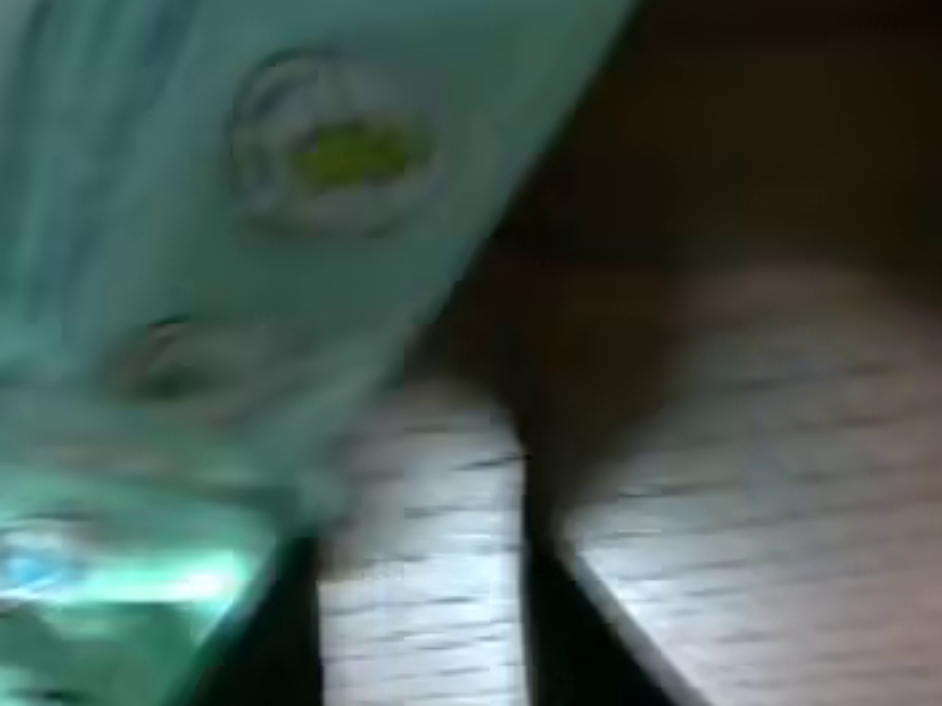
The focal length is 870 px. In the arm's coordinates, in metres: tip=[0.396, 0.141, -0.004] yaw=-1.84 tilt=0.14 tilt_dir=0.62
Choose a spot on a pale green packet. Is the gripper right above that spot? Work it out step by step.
Pale green packet: at (78, 92)
Where the gripper would land: (401, 569)
Error right in the image ≈ -0.024 m
Error up in the image ≈ 0.056 m
Image right, in the arm's axes = (cos(yaw), sin(yaw)) = (cos(-1.84), sin(-1.84)) = (-0.266, -0.964)
Image up, in the arm's axes = (-sin(yaw), cos(yaw)) = (0.964, -0.266)
Move = error right × image right + error up × image up = -0.024 × (-0.266, -0.964) + 0.056 × (0.964, -0.266) = (0.060, 0.008) m
New position = tip + move = (0.396, 0.141) + (0.060, 0.008) = (0.456, 0.149) m
Length of the move = √(0.060² + 0.008²) = 0.061 m
Lined up (within 0.02 m)? 0.061 ≥ 0.02, so no
